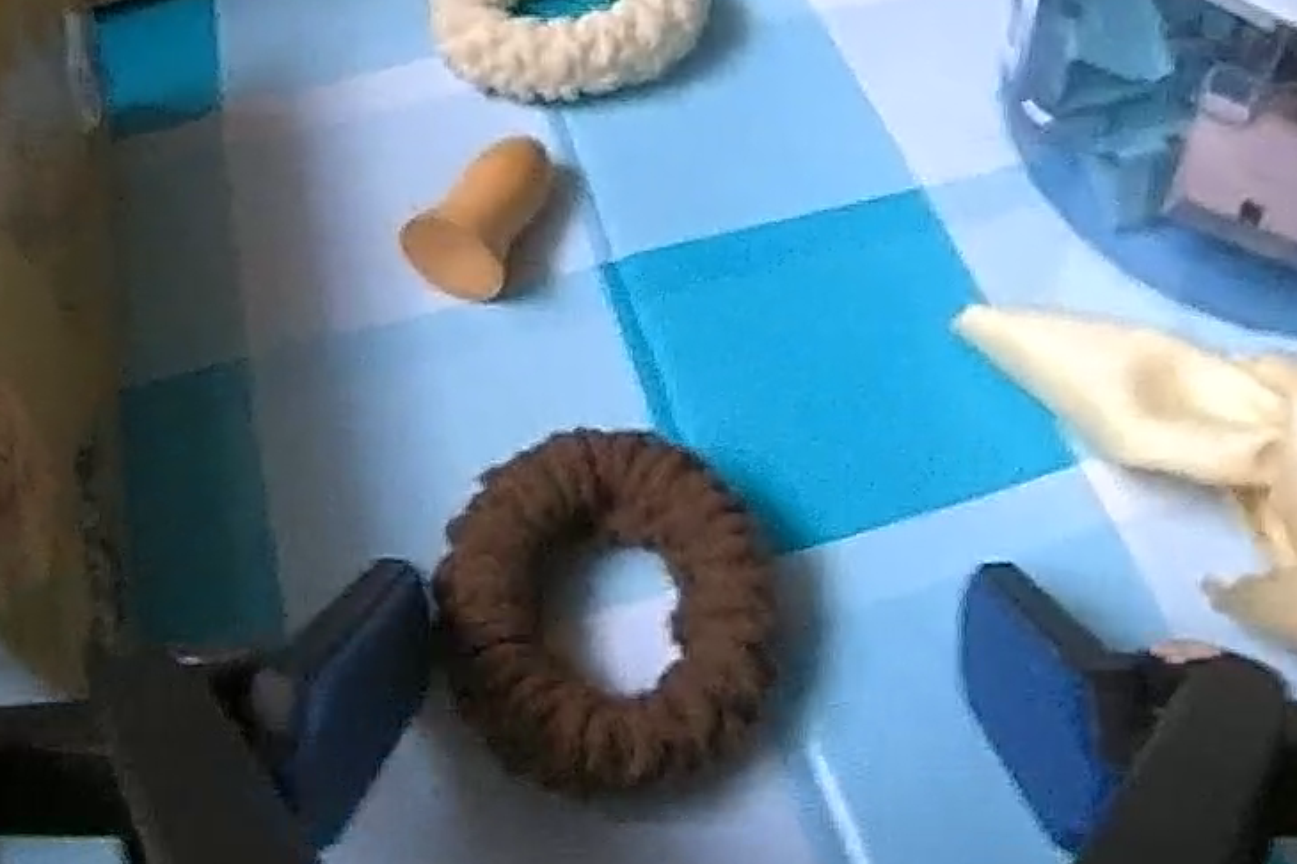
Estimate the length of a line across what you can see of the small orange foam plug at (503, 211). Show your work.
Actual size ≈ 2.9 cm
Edges: (427, 283), (556, 163)
Size in the image = √((556 − 427)² + (283 − 163)²) = 176 px
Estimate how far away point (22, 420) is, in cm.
14.0
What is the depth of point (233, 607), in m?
0.169
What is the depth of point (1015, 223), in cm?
21.2
